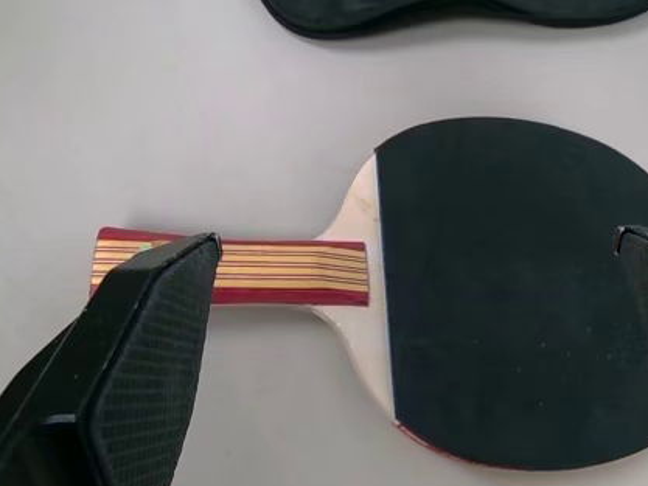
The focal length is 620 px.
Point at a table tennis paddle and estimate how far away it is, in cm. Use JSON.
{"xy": [465, 280], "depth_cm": 24.6}
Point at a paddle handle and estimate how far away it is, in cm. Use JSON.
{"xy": [261, 272], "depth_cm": 22.5}
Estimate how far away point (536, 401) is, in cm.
22.9
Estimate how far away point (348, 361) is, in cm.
23.2
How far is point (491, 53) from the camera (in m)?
0.309
